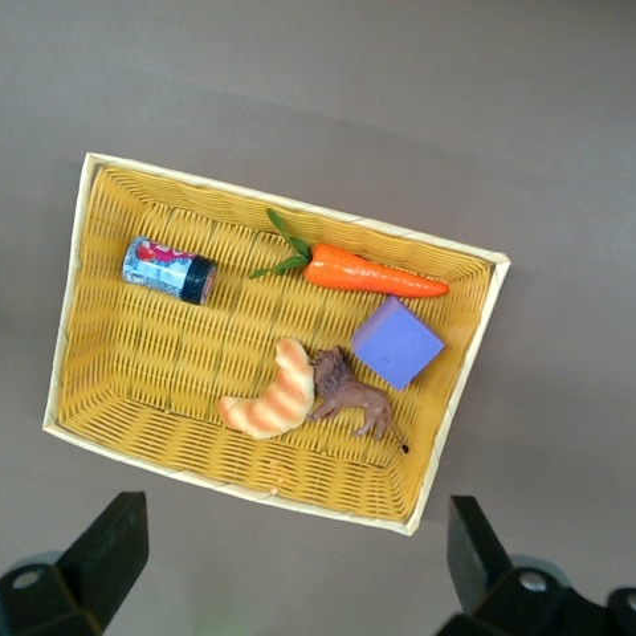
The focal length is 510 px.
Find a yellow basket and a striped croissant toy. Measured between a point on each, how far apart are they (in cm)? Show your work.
Yellow basket: pixel (146, 361), depth ≈ 54.9 cm
Striped croissant toy: pixel (278, 411), depth ≈ 51.6 cm
Offset across the image ≈ 15.4 cm
Depth offset = 54.9 − 51.6 = 3.3 cm
Total distance = √(offset across the image² + depth offset²) = √(15.4² + 3.3²) = 15.7 cm
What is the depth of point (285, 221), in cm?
47.7
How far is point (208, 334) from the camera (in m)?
0.540
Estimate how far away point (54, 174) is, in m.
0.518
